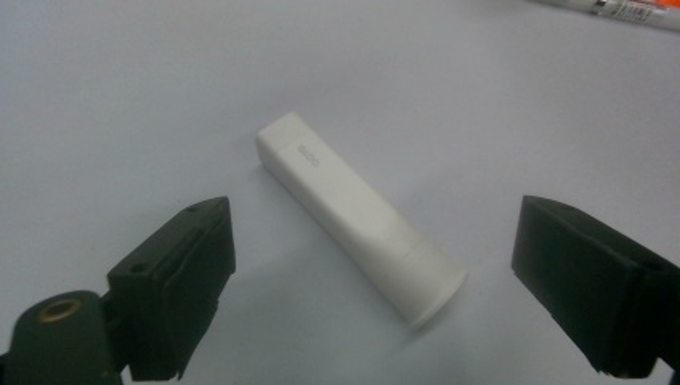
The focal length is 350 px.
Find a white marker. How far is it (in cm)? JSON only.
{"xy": [414, 275], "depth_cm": 11.3}
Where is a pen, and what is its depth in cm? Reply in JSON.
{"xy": [661, 20], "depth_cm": 21.4}
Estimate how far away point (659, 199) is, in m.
0.162
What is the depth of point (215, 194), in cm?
14.1
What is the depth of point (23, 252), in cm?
12.4
